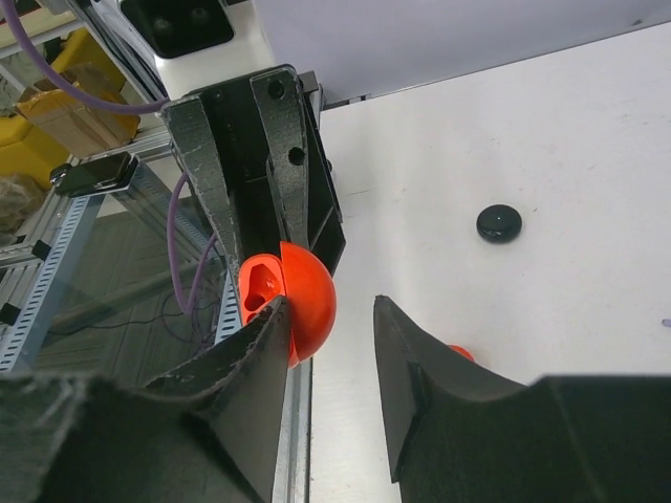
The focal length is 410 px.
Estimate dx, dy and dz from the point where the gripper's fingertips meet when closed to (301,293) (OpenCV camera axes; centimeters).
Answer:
(-1.2, -0.3, 0.0)

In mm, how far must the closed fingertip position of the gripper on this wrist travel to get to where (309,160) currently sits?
88

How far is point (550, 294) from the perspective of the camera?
0.42 meters

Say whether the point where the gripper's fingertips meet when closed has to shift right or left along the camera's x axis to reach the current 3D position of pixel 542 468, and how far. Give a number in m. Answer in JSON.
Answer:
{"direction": "right", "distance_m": 0.020}

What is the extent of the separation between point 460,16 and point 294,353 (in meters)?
0.70

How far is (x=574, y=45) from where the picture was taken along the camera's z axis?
0.63m

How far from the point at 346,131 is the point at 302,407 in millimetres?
428

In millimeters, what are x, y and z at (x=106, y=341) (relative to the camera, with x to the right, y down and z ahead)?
(-338, 127, 593)

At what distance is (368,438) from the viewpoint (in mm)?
393

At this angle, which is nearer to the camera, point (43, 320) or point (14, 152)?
point (43, 320)

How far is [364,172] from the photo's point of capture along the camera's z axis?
59.4 cm

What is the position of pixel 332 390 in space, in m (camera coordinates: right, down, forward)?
(-0.004, 0.143, 0.429)

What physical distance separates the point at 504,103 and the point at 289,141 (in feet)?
1.65

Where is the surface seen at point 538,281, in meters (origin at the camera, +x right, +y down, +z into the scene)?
(0.213, 0.029, 0.429)

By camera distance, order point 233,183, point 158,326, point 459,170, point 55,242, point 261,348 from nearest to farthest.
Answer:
point 261,348
point 233,183
point 459,170
point 158,326
point 55,242

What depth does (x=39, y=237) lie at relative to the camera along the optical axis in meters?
0.74

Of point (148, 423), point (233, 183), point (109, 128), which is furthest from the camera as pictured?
point (109, 128)

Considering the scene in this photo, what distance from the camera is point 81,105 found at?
0.76 m

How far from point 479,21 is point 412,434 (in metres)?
0.76

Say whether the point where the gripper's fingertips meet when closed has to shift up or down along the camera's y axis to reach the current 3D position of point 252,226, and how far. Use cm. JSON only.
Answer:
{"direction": "up", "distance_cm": 3.2}

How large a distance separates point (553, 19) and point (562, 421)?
0.82 metres

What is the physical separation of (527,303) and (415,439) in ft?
1.29

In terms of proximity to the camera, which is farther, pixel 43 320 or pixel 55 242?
pixel 55 242

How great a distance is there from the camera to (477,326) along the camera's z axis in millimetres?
422

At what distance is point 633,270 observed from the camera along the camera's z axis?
40.6 cm

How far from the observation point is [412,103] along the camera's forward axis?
647 millimetres

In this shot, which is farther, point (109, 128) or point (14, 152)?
point (14, 152)
